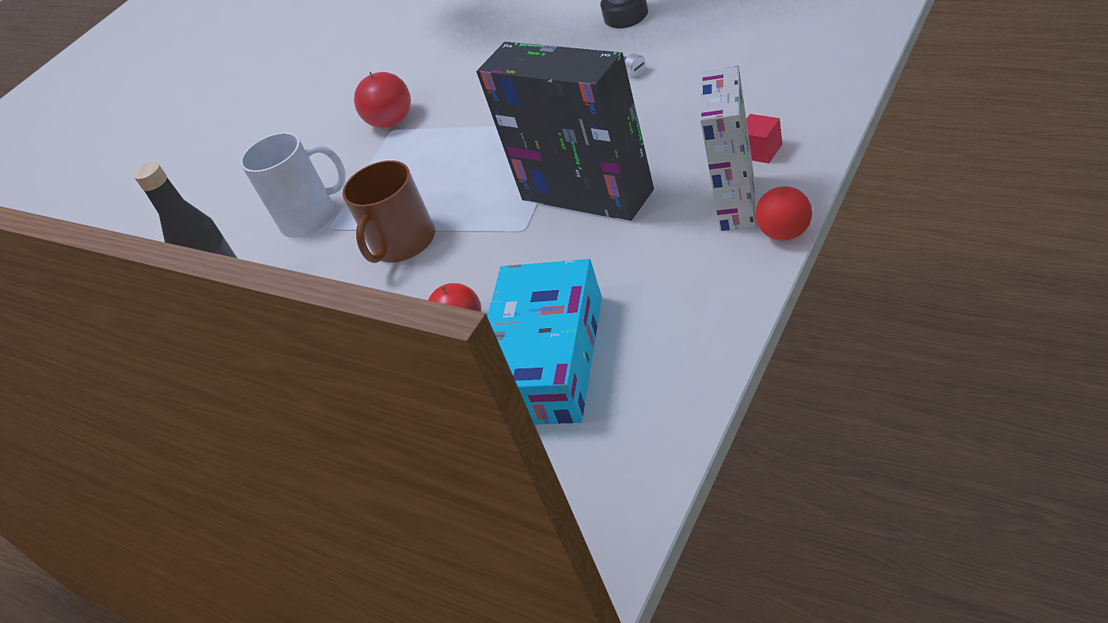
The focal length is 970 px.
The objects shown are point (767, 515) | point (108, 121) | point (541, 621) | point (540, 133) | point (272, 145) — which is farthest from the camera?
point (767, 515)

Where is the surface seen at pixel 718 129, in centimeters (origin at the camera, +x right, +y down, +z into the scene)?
(17.0, -18.9, 100.2)

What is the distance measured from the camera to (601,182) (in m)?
1.128

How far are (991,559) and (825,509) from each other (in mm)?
295

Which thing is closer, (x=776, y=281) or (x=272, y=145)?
(x=776, y=281)

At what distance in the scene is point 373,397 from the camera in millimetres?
599

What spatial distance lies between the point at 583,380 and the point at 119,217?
86.6 centimetres

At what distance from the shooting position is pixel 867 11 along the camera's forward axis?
1337mm

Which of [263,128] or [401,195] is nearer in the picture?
[401,195]

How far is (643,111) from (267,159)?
1.671 ft

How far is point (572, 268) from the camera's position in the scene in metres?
1.032

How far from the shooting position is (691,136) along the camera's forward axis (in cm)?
124.1

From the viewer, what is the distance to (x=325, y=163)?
141.8 centimetres

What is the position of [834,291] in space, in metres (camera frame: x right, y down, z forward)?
(0.645, -0.046, 2.226)

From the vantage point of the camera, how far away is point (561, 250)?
45.30 inches

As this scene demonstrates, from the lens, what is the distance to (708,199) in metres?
1.147

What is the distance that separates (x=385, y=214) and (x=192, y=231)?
219mm

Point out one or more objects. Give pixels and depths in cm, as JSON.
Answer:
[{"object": "box", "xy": [568, 127], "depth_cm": 108.8}]
